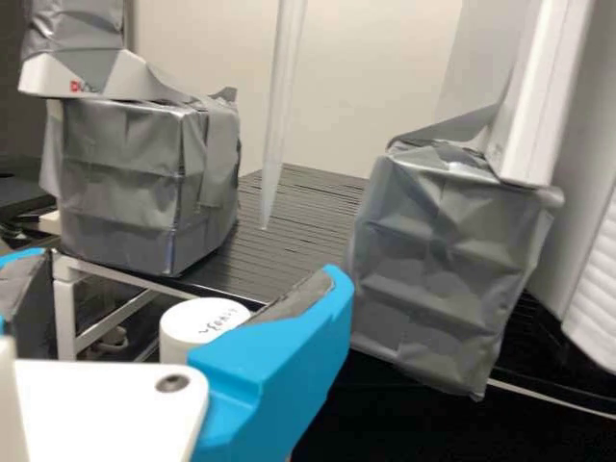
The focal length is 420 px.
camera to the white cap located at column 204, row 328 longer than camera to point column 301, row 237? No.
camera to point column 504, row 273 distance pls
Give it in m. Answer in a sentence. The estimated depth of point column 504, row 273 from the camera is 0.203 metres.
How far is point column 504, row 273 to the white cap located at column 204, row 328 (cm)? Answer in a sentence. Point column 504, row 273 and the white cap located at column 204, row 328 sit about 14.2 centimetres from each other.
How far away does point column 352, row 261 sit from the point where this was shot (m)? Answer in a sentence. The depth of point column 352, row 261 is 0.225 metres.
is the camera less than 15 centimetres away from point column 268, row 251 No.
